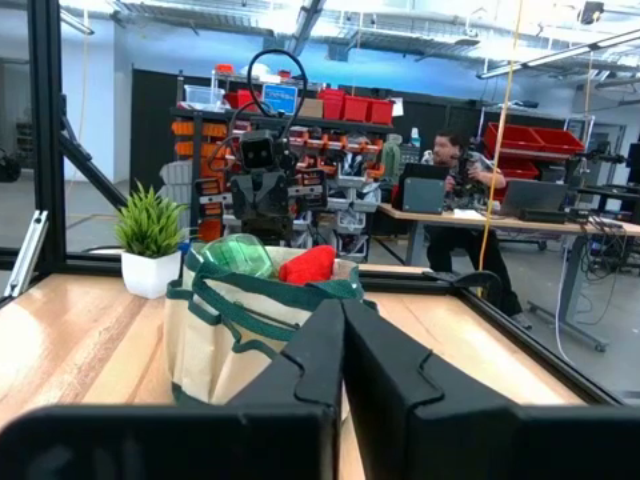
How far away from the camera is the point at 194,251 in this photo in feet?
1.283

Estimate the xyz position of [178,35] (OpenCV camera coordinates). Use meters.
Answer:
(-1.718, -2.472, 5.125)

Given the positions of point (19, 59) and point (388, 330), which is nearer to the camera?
point (388, 330)

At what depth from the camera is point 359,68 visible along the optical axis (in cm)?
524.9

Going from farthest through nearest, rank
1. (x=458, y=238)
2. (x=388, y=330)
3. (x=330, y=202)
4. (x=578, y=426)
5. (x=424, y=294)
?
(x=458, y=238) → (x=330, y=202) → (x=424, y=294) → (x=388, y=330) → (x=578, y=426)

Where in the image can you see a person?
(452, 158)

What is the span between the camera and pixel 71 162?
26.93 inches

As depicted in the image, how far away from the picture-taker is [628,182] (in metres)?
5.014

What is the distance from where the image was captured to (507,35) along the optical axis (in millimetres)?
5071

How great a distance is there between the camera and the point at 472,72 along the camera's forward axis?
5.311 m

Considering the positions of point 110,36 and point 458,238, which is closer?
point 458,238

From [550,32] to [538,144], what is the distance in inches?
52.75

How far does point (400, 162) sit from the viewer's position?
99.05 inches

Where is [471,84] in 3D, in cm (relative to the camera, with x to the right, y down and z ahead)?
(182.6, -188.2, 532.4)

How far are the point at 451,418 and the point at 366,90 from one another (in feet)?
17.673

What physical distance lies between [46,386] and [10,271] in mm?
395

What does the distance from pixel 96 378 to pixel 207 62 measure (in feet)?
17.789

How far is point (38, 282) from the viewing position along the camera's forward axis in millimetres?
662
